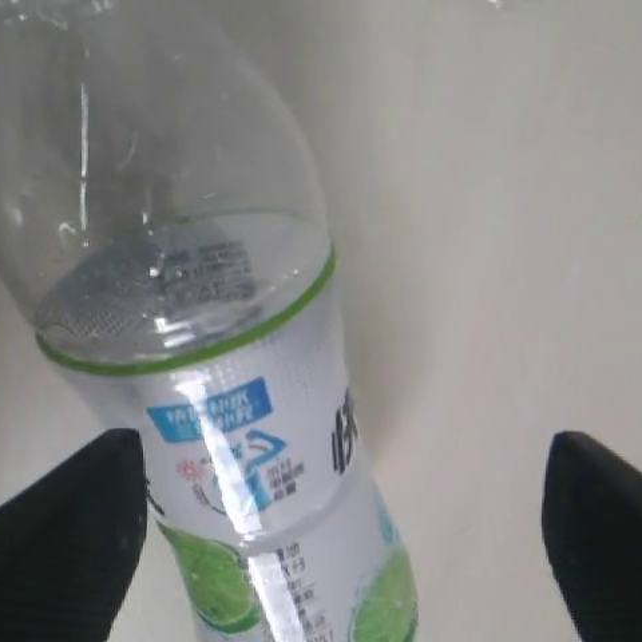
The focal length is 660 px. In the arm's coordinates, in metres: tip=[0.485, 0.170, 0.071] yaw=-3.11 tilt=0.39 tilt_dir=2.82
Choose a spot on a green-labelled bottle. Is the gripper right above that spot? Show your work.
Green-labelled bottle: pixel (240, 401)
Going straight down, the gripper lands at: (305, 395)
Offset right in the picture ≈ -0.015 m
Offset up in the picture ≈ 0.004 m
Picture right, in the arm's axes = (cos(yaw), sin(yaw)) = (cos(-3.11), sin(-3.11)) = (-1.000, -0.032)
Picture up, in the arm's axes = (-sin(yaw), cos(yaw)) = (0.032, -1.000)
Move = offset right × picture right + offset up × picture up = -0.015 × (-1.000, -0.032) + 0.004 × (0.032, -1.000) = (0.015, -0.004) m
New position = tip + move = (0.485, 0.170) + (0.015, -0.004) = (0.500, 0.166) m
Distance to move = √(0.015² + (-0.004)²) = 0.016 m
Lined up (within 0.02 m)? 0.016 < 0.02, so yes
